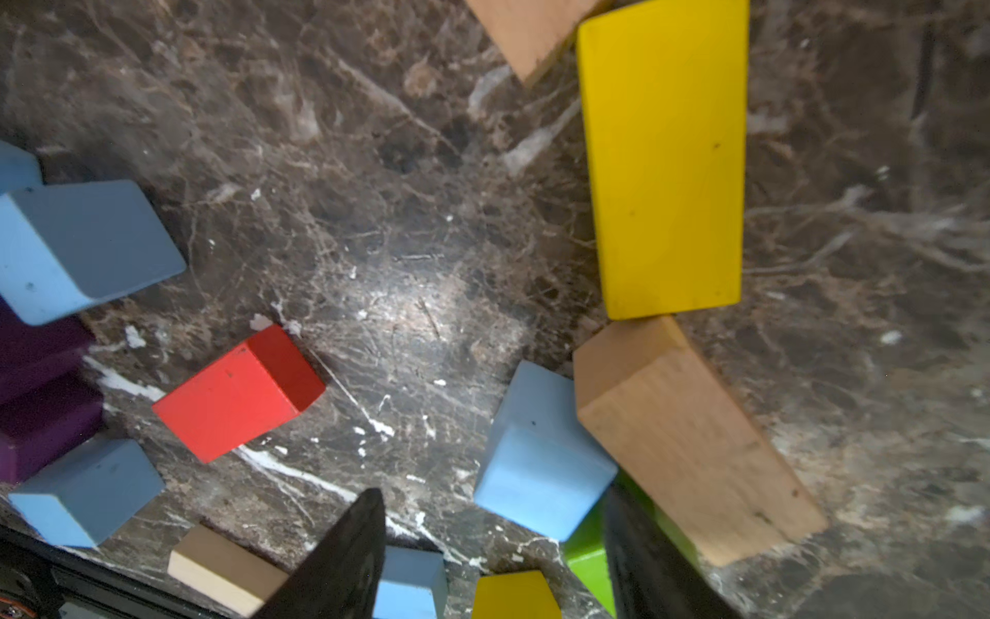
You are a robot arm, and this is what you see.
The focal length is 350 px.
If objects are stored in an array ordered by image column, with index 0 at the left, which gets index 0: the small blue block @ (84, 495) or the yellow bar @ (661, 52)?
the small blue block
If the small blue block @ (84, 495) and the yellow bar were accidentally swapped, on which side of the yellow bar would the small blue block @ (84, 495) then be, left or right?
right
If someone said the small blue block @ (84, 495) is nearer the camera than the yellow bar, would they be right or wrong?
wrong
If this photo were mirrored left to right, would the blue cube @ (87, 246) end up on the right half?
yes
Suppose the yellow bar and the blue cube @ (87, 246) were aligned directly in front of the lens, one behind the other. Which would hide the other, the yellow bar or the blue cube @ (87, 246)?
the yellow bar
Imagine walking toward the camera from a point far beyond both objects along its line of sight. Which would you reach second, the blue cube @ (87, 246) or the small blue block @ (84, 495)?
the blue cube
